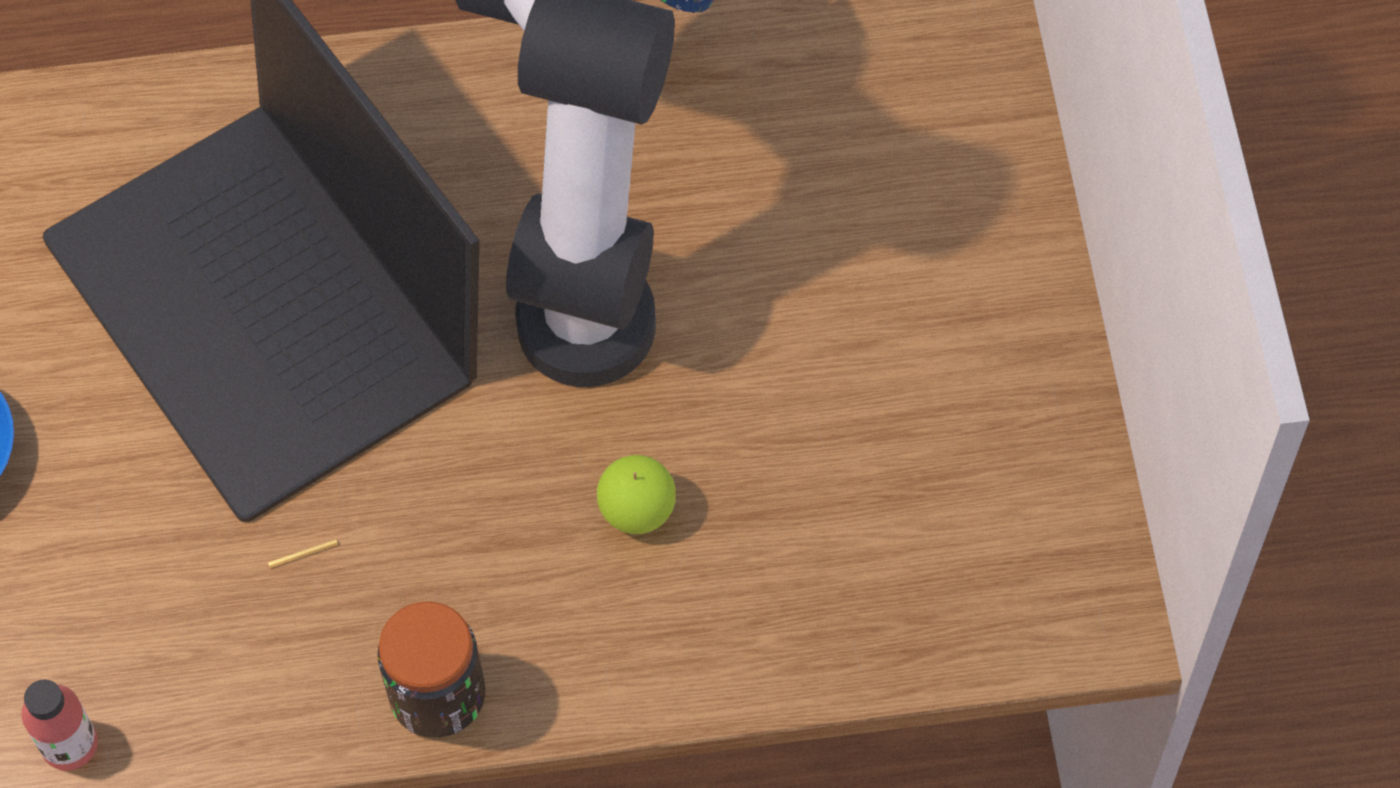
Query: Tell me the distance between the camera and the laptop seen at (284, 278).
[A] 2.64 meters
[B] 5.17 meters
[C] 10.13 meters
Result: A
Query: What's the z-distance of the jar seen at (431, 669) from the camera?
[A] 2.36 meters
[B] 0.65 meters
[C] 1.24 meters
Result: A
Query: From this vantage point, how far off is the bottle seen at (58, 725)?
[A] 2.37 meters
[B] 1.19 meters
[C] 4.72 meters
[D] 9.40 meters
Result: A
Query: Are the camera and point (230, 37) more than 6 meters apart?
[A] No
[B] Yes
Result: A
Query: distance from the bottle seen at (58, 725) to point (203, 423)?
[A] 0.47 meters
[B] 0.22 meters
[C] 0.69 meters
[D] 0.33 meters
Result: D
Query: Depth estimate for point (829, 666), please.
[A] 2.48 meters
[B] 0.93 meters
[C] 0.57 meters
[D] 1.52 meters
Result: A
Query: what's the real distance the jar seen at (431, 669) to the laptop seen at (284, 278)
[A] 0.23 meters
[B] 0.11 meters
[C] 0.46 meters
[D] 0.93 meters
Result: C
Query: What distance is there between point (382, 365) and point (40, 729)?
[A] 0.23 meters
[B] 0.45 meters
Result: B
